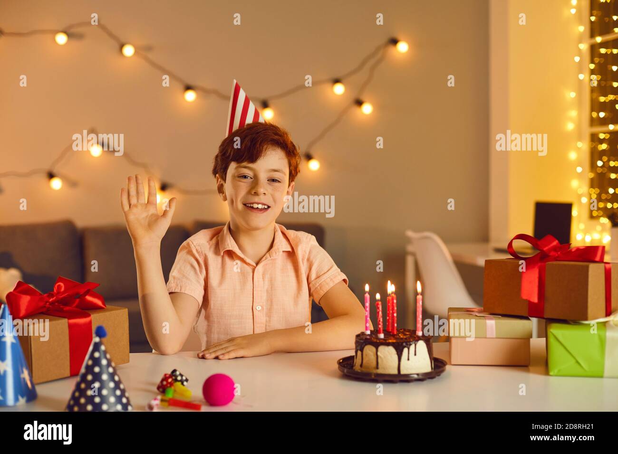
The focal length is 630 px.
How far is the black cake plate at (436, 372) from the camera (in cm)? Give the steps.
Edges: (338, 369), (445, 370)
True size ≈ 18.2 cm
Size in pixels = √((445 - 338)² + (370 - 369)²) = 107 px
Depth = focal length × true size / size in pixels = 630 × 18.2 / 107 = 107.2 cm
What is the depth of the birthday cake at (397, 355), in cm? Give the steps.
Edges: (354, 352), (432, 352)
True size ≈ 13.4 cm
Size in pixels = 432 - 354 = 78 px
Depth = focal length × true size / size in pixels = 630 × 13.4 / 78 = 108.2 cm
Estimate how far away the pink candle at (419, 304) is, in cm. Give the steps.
Edges: (419, 280), (419, 335)
True size ≈ 9.7 cm
Size in pixels = 335 - 280 = 55 px
Depth = focal length × true size / size in pixels = 630 × 9.7 / 55 = 111.1 cm
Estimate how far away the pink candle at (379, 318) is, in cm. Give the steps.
Edges: (377, 292), (381, 337)
True size ≈ 8.1 cm
Size in pixels = √((381 - 377)² + (337 - 292)²) = 45 px
Depth = focal length × true size / size in pixels = 630 × 8.1 / 45 = 113.4 cm
